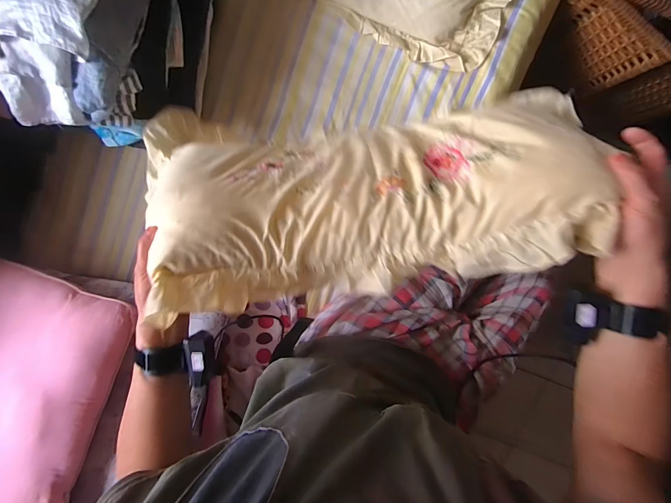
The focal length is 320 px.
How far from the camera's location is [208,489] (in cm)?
26.8

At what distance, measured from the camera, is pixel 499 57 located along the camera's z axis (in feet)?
2.015

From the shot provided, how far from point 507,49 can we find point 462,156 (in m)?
0.348

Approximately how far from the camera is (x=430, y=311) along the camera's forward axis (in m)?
0.579

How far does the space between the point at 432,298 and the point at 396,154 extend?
0.280 metres

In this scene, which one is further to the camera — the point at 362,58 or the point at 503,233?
the point at 362,58

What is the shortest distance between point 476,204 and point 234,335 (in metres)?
0.506

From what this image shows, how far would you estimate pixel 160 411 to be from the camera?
411 millimetres

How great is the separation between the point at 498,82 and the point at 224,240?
1.955ft

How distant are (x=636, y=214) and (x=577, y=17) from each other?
583mm

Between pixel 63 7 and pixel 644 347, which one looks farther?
pixel 63 7

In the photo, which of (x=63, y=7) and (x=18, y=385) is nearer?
(x=63, y=7)

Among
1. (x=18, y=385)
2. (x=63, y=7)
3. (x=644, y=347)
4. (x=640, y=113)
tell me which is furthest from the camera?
(x=640, y=113)

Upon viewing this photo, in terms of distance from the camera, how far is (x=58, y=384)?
0.490 meters

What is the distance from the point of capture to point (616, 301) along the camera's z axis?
0.368 metres

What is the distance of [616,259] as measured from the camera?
369 mm

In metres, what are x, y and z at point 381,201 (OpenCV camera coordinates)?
(0.058, -0.064, 0.410)

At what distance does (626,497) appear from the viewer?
30.5 centimetres

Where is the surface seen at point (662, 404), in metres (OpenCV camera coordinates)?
(0.344, 0.161, 0.339)

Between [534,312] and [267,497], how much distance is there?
559mm

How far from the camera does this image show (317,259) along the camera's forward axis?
410 millimetres

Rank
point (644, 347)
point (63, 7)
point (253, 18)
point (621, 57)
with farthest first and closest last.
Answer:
point (621, 57) > point (253, 18) > point (63, 7) > point (644, 347)

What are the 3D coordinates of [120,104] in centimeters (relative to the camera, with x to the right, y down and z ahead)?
(-33.0, -22.7, 49.5)
